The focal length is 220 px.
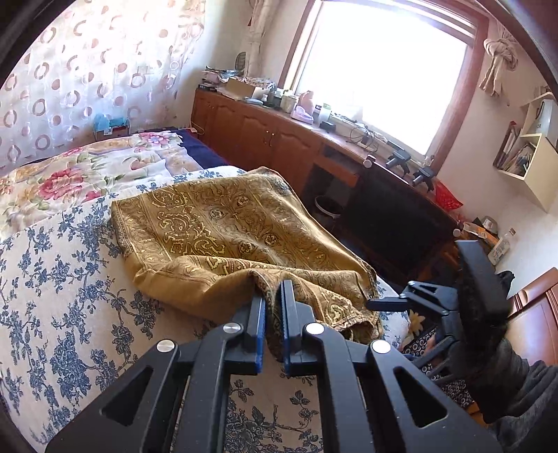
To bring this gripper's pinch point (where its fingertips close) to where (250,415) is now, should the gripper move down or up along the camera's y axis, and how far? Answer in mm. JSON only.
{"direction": "down", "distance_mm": 124}

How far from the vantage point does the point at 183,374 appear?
0.069 m

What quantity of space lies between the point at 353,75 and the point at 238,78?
3.129ft

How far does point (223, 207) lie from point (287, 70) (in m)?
1.846

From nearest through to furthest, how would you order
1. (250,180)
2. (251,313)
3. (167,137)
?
(251,313)
(250,180)
(167,137)

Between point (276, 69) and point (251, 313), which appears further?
point (276, 69)

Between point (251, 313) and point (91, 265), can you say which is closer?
point (251, 313)

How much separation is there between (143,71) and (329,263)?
79.48 inches

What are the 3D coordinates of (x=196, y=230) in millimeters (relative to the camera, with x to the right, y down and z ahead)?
(-94, -6, 254)

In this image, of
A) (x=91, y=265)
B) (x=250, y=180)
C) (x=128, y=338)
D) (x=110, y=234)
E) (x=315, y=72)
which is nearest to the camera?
(x=128, y=338)

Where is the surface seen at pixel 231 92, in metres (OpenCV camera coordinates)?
(-0.353, -1.190, 1.498)

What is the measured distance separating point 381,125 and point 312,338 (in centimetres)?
171.5

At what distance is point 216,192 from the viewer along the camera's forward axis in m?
0.305

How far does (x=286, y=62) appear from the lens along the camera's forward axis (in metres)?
1.448

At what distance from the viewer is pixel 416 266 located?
0.709 m

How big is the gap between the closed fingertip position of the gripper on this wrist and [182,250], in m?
0.146

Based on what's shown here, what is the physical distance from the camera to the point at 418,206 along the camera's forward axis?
62.3 cm

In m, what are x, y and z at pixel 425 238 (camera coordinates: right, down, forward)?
(0.553, 0.010, 0.645)

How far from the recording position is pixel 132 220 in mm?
239

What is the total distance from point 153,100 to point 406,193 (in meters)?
2.007

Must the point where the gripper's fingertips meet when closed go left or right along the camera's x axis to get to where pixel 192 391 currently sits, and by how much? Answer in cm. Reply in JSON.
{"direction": "left", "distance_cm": 2.7}

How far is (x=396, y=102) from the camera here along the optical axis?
3.840ft

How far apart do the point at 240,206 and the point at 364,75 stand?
1.673m

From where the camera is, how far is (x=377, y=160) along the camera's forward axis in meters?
1.148

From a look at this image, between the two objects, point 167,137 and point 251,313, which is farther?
point 167,137

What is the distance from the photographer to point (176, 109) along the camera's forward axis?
5.497ft

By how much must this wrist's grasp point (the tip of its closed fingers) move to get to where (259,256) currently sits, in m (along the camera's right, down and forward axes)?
(-0.016, -0.010, 0.124)
